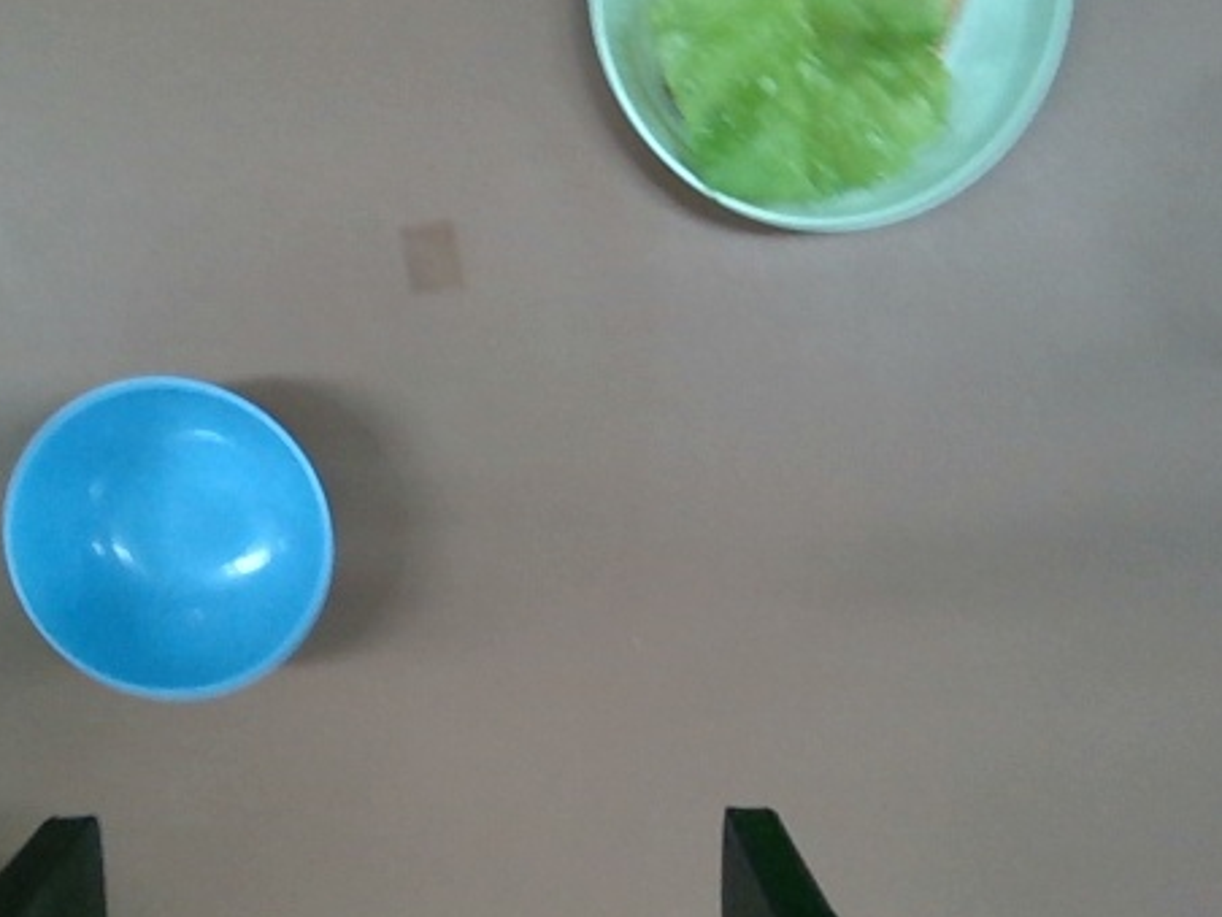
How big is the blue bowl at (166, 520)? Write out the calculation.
Real span ~ 13.2 cm
Edge pixels: (4, 538), (331, 538)
Apparent span = 331 - 4 = 327 px
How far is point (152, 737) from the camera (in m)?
0.50
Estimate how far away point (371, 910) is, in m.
0.51
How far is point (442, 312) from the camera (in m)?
0.47
